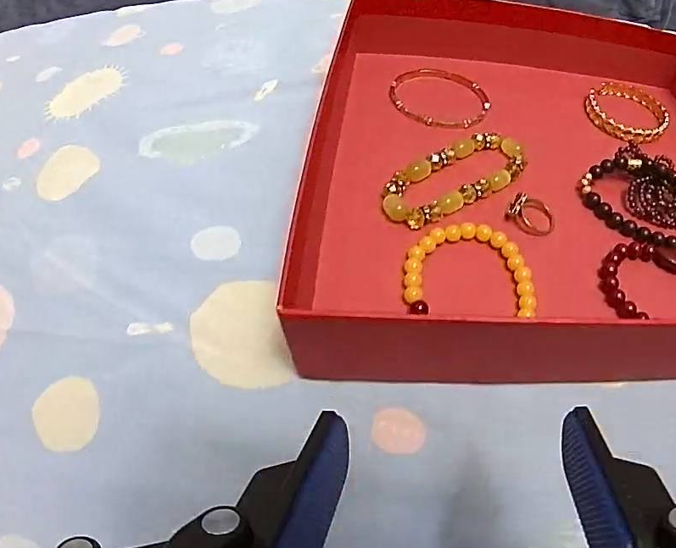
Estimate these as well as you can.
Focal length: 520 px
Is the surface at column 243, row 98 farther from the camera than the surface at column 192, row 417? Write 1 for yes and 0 for no.

1

Going by depth from the camera, is the surface at column 394, row 42 the nearer one relative to the surface at column 663, row 533? Write 1 for yes and 0 for no.

0

Find the distance between the surface at column 42, row 13 and the camera. Use inches.

Approx. 30.0 inches.

I'd like to know which is nearer the camera: the surface at column 373, row 191 or the surface at column 84, row 445.

The surface at column 84, row 445.

